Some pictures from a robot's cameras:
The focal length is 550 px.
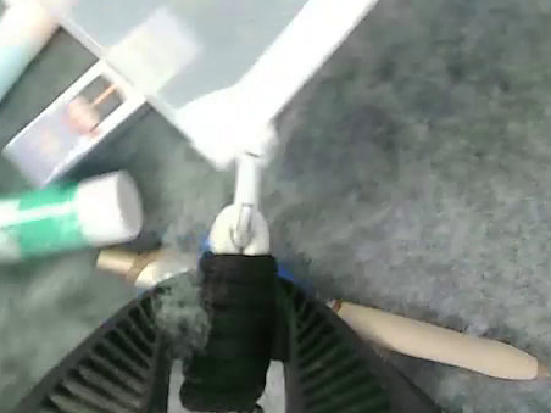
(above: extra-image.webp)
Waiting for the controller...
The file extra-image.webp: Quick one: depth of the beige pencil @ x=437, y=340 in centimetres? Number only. 17.2
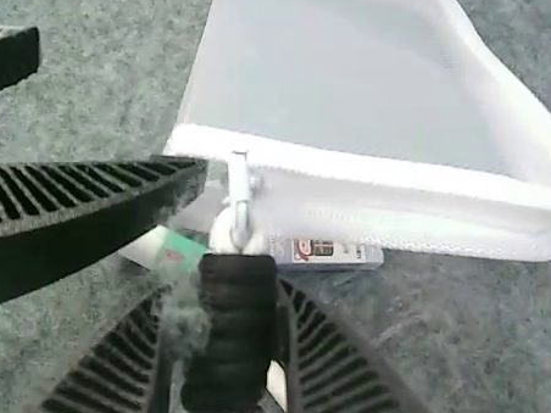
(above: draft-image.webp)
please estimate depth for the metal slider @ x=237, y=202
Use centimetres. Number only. 13.3
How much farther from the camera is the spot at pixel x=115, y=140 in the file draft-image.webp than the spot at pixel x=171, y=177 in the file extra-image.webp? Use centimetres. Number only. 10.2
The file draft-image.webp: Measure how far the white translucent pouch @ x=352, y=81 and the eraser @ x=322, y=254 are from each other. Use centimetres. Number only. 8.0
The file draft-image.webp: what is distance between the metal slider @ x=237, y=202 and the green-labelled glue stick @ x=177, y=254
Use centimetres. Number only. 11.7
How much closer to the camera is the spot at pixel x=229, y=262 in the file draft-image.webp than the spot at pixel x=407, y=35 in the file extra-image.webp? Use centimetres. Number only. 3.0
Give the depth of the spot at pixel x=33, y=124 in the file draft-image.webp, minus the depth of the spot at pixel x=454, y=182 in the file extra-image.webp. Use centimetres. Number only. 10.7
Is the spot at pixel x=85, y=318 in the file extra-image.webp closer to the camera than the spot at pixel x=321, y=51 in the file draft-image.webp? Yes.
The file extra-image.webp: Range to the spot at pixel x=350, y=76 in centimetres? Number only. 15.8
